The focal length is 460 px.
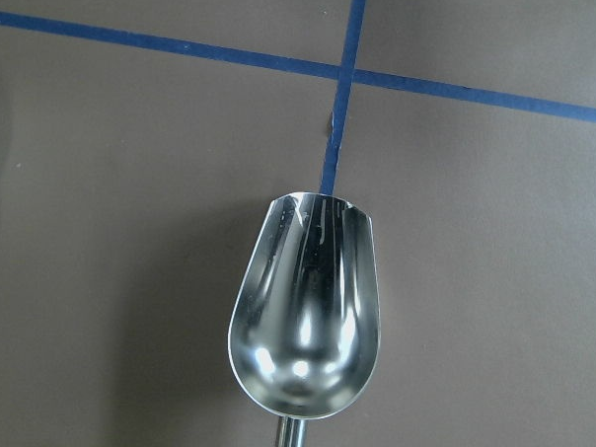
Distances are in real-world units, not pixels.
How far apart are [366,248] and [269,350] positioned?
0.317 feet

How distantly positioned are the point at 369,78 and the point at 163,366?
0.850 feet

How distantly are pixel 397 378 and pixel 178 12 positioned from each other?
0.312m

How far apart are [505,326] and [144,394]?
0.268 m

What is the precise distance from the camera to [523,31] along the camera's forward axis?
33.4 cm

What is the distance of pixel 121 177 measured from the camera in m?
0.333

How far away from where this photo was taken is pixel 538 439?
1.093ft

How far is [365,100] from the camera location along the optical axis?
334mm

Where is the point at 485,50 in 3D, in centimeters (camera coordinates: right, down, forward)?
(13.7, -12.6, 33.4)

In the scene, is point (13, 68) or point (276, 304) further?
point (13, 68)

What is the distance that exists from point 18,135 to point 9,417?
0.208m

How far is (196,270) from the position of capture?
0.333 m

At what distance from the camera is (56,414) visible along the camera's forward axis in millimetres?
332

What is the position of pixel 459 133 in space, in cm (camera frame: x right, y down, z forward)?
(11.8, -6.5, 33.4)

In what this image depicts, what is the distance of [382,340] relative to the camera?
333 mm

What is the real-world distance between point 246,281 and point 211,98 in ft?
0.449

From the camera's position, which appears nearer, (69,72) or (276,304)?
(276,304)

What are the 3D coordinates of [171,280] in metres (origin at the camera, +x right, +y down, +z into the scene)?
(-0.093, 0.042, 0.333)

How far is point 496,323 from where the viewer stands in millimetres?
334

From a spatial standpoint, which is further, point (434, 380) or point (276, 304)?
point (434, 380)

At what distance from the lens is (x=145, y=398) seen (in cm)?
33.3
